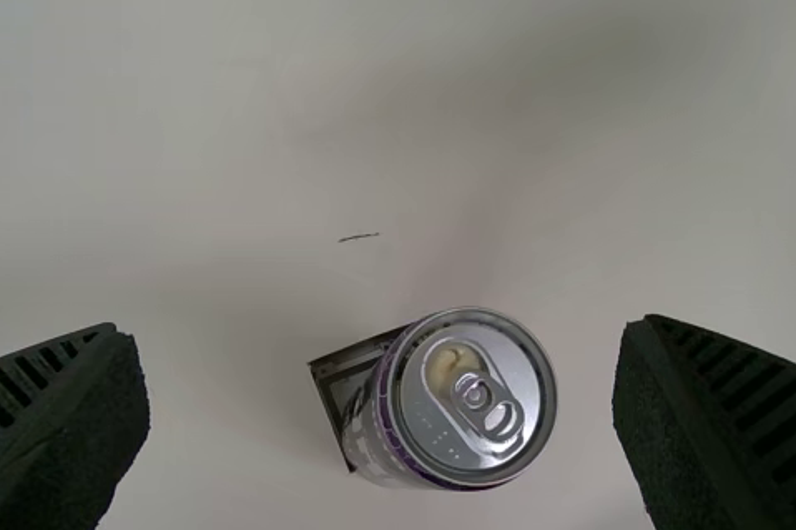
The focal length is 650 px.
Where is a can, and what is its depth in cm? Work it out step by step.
Position in the image: (452, 412)
Edges: (449, 309), (449, 489)
Apparent size = 489 - 309 = 180 px
True size: about 5.5 cm
Distance = focal length * true size / apparent size = 650 * 5.5 / 180 = 19.9 cm
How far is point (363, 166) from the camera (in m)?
0.375
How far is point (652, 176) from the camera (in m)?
0.416
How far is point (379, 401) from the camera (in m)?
0.199
